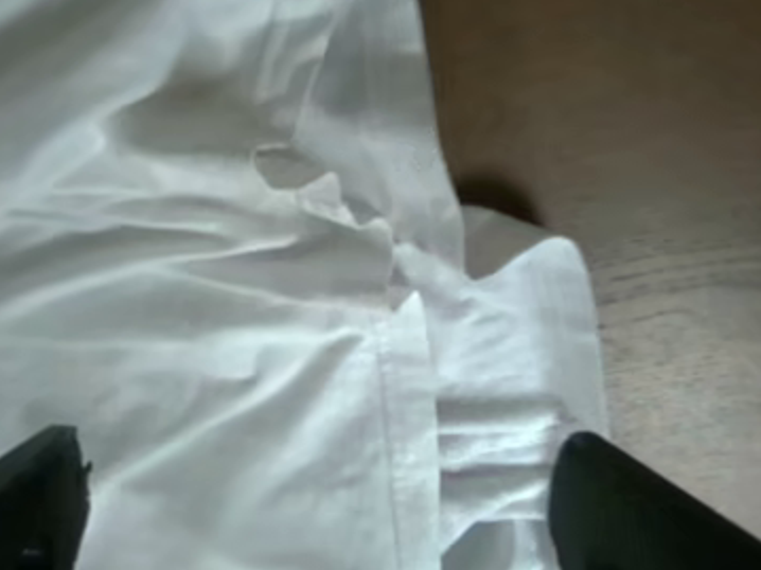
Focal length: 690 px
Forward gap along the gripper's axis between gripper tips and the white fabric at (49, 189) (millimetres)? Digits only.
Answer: 156
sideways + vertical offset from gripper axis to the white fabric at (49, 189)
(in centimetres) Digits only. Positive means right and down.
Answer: -9.8, 2.4
